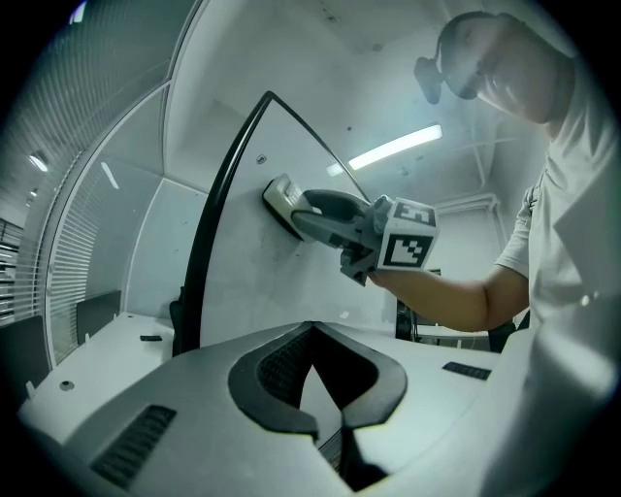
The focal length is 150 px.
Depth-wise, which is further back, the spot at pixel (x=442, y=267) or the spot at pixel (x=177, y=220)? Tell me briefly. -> The spot at pixel (x=442, y=267), it's more distant.
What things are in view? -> A person in a white shirt and headset, a handheld device with black-and-white markers, a whiteboard with a black edge, an eraser-like block, white desks, glass partitions and ceiling lights.
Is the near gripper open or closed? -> Partly open
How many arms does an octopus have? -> An octopus has eight arms.
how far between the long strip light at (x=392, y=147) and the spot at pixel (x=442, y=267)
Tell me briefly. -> Around 2.27m, point to point.
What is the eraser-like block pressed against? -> The whiteboard
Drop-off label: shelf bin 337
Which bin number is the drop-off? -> The drop-off is shelf bin 337.
